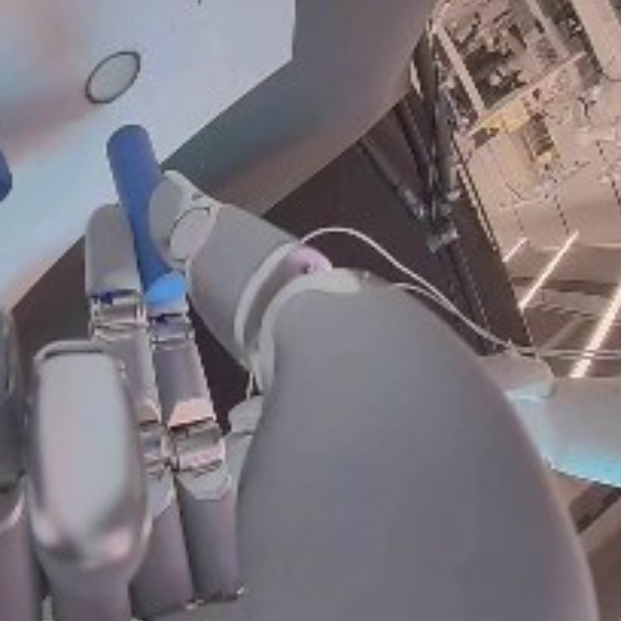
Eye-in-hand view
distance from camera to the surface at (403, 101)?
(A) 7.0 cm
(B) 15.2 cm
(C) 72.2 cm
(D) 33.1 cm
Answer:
(C)
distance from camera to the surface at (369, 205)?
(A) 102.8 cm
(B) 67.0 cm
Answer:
(B)
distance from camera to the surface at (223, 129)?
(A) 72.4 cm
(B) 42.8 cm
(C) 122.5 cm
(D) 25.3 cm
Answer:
(D)
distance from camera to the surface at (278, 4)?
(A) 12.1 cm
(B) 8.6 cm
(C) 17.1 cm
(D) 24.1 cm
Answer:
(C)
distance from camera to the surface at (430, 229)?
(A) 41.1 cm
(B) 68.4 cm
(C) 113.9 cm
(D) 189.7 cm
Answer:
(B)
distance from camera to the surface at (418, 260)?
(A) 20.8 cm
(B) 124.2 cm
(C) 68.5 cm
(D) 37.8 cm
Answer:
(C)
